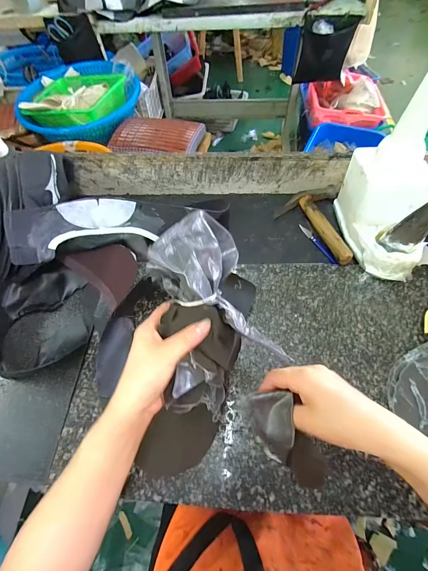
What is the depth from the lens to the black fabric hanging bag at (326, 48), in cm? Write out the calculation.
Edges: (293, 83), (360, 18)
True size parallel to the image plane: about 40.5 cm
Apparent size = sqrt((360 - 293)^2 + (83 - 18)^2) = 93 px
Focal length: about 280 px
Distance = focal length * true size / apparent size = 280 * 40.5 / 93 = 121.9 cm
